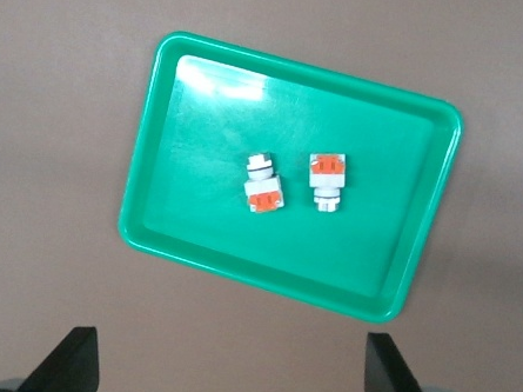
| width of the green tray at pixel [225, 104] | 337 millimetres |
